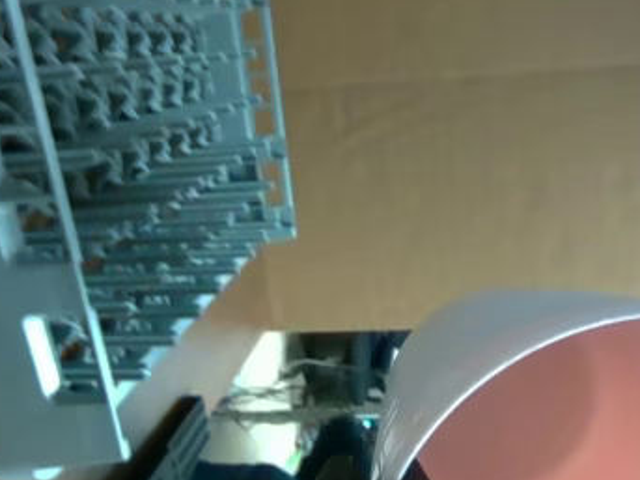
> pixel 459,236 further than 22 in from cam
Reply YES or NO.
YES.
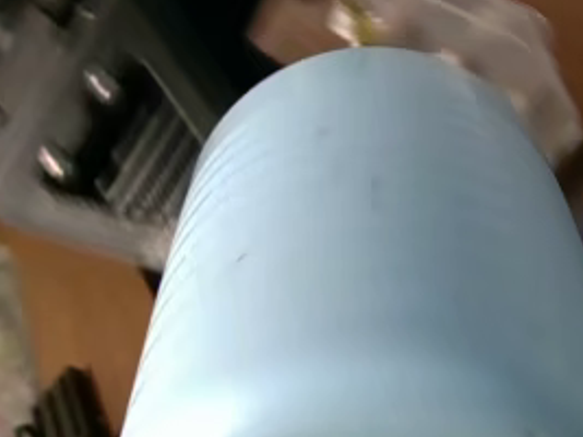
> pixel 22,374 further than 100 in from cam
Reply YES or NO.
NO.
